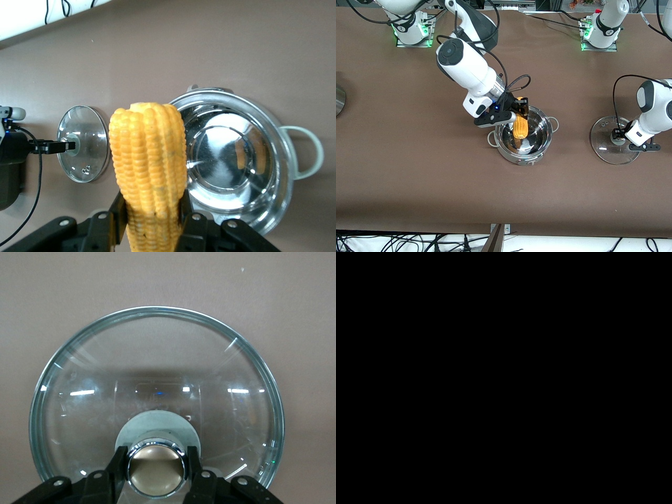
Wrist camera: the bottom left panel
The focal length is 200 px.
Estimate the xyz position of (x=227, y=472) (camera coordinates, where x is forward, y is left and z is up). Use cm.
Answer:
(20.9, -6.0, -9.5)

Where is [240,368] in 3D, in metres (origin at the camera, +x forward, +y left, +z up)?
(0.194, -0.067, 0.011)

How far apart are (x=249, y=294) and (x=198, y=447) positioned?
0.15 metres

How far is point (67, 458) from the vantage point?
203 millimetres

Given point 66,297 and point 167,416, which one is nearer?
point 167,416

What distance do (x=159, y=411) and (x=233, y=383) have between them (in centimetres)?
7.9

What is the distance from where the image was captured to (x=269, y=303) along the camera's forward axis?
0.19 m

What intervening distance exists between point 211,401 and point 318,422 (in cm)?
11.7

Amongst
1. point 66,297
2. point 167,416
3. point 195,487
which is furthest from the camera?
point 66,297

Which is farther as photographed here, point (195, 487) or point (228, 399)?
point (228, 399)

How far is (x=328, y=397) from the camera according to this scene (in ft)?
0.68

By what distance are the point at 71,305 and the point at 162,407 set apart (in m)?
0.13

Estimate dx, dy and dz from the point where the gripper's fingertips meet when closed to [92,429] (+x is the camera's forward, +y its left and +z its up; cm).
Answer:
(3.3, 6.5, 1.4)

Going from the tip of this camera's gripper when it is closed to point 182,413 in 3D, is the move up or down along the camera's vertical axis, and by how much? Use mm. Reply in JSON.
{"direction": "up", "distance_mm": 31}

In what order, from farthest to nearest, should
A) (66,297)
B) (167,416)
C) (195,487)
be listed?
1. (66,297)
2. (167,416)
3. (195,487)

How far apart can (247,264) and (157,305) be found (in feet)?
0.30

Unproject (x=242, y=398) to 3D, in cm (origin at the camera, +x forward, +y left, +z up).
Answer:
(19.7, -7.1, -1.7)

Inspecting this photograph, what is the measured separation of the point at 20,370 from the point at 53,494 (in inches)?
5.72

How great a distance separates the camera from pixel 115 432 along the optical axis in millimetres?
198

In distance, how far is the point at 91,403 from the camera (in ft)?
0.64

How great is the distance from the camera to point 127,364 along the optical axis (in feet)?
0.62

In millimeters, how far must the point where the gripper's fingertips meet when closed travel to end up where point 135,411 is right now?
49

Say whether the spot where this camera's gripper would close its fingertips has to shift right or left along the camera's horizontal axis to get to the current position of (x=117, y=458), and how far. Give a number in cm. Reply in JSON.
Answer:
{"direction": "left", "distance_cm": 2.5}

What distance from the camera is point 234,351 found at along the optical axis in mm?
191

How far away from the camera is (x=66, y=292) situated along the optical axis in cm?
18.5

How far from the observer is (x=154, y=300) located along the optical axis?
188 mm

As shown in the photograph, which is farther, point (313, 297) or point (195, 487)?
point (313, 297)
